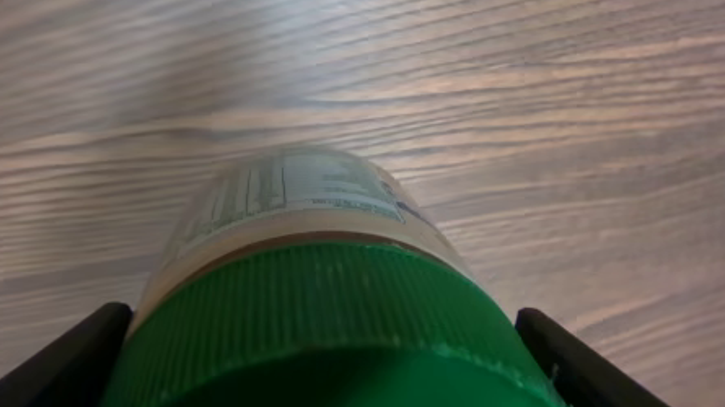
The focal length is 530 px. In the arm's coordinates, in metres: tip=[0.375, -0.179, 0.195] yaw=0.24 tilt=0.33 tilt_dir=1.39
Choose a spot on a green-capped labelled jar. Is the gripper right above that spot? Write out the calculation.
Green-capped labelled jar: at (313, 334)
Going straight down, the gripper lands at: (265, 154)
Offset right in the image ≈ -0.005 m (measured parallel to the ground, though from here the point appears right of the landing spot)
Offset up in the image ≈ 0.018 m (measured parallel to the ground, though from here the point appears below the landing spot)
Image right, in the arm's axes = (cos(yaw), sin(yaw)) = (cos(0.24), sin(0.24)) = (0.971, 0.238)
Image up, in the arm's axes = (-sin(yaw), cos(yaw)) = (-0.238, 0.971)
Move = offset right · image right + offset up · image up = -0.005 · (0.971, 0.238) + 0.018 · (-0.238, 0.971) = (-0.009, 0.016) m
New position = tip + move = (0.375, -0.179) + (-0.009, 0.016) = (0.366, -0.163) m
Distance to move = √((-0.009)² + 0.016²) = 0.018 m
Lined up (within 0.02 m)? 0.018 < 0.02, so yes
